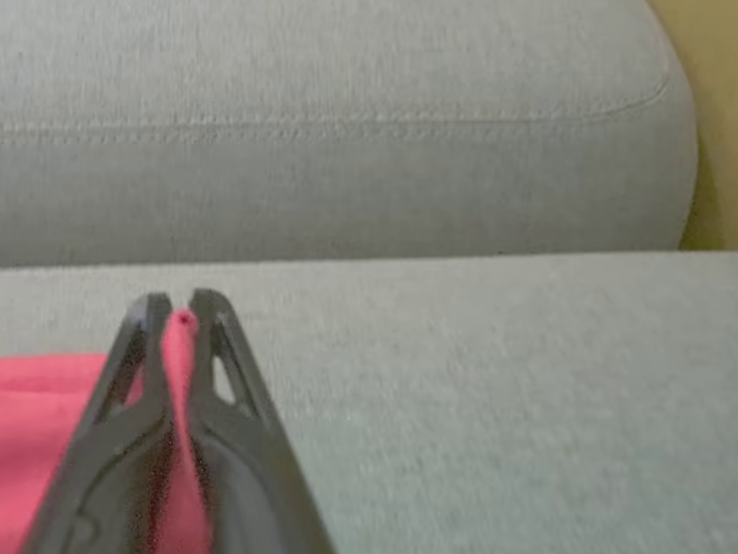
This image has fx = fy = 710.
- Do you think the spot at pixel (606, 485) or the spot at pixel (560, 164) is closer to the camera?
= spot at pixel (606, 485)
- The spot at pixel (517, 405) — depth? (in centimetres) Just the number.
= 22.1
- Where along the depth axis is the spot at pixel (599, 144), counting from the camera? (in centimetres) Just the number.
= 39.7
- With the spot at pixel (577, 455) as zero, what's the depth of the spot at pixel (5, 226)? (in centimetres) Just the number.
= 13.1
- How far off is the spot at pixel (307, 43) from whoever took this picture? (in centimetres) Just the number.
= 37.0
